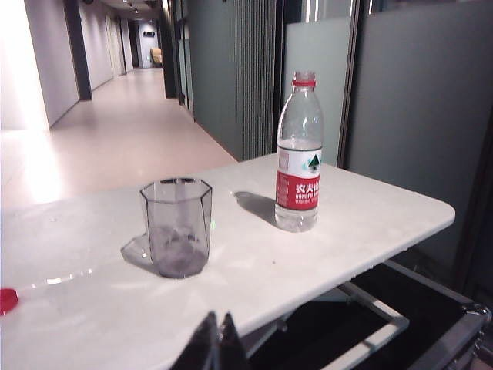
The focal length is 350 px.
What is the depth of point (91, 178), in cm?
293.5
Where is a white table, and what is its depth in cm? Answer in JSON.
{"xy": [370, 209], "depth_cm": 59.9}
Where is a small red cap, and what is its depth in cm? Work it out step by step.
Location: (7, 300)
Opposite edges: (9, 287), (9, 311)
Apparent size = 311 - 287 = 24 px
Physical size ~ 2.6 cm
Distance = focal length * physical size / apparent size = 350 * 2.6 / 24 = 37.9 cm
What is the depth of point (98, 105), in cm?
608.9
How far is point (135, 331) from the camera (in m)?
0.34
